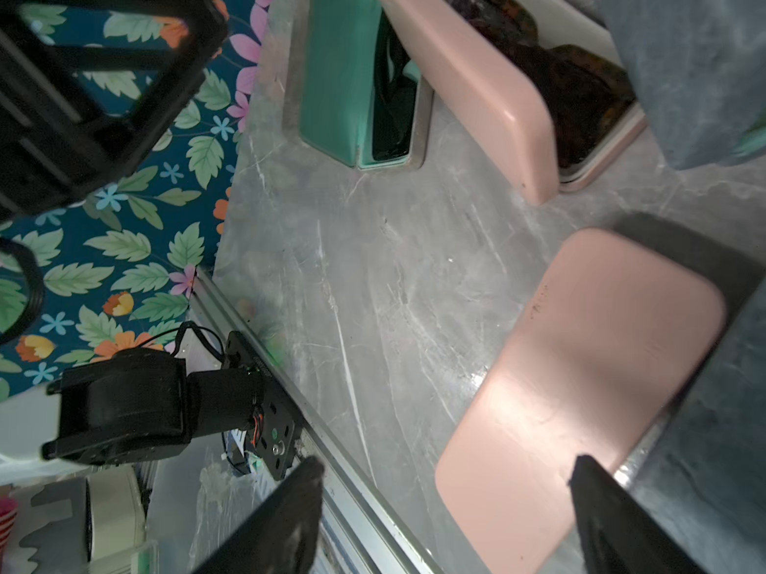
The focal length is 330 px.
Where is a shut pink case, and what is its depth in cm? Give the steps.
Position in the image: (579, 396)
Edge pixels: (471, 544), (663, 256)
Apparent size = sqrt((663 - 471)^2 + (544 - 256)^2) = 346 px
True size ≈ 15.6 cm
Depth = focal length * true size / apparent size = 330 * 15.6 / 346 = 14.9 cm
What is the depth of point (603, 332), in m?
0.14
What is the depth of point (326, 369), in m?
0.32
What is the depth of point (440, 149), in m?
0.25
